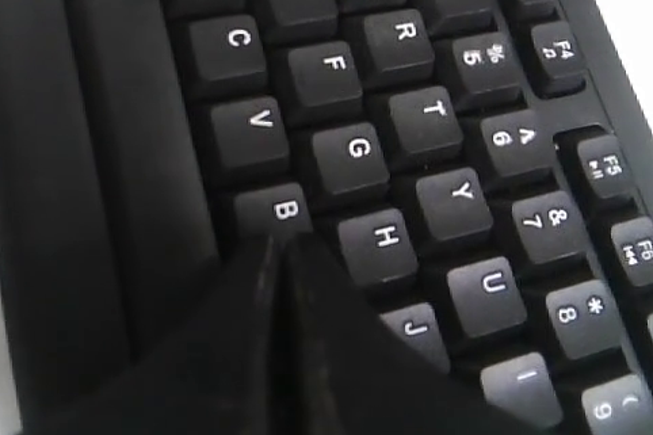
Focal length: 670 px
**Question:** How much do the fingers need to go left or right to get in line with the keyboard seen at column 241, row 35? [meters]
**Answer:** 0.008 m to the left.

**Question:** How much higher or lower than the tool line is the keyboard, as seen by the wrist camera?
A) 0.043 m down
B) 0.043 m up
**Answer:** B

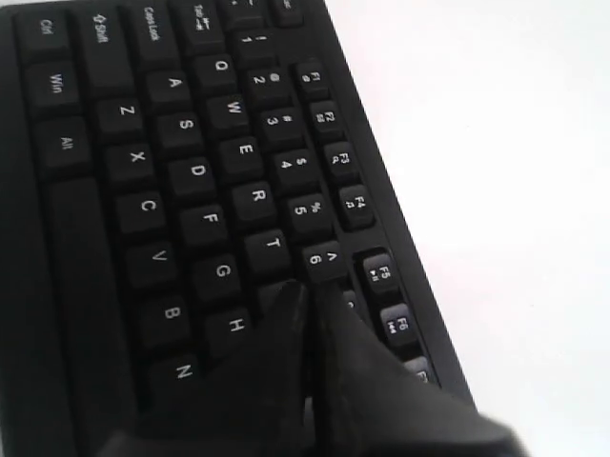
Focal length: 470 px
**Question:** How much do the fingers need to go left or right to get in line with the keyboard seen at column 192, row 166?
A) 0.042 m to the left
B) 0.042 m to the right
**Answer:** A

**Question:** How much higher or lower than the tool line is the keyboard, as seen by the wrist camera?
A) 0.029 m up
B) 0.029 m down
**Answer:** A

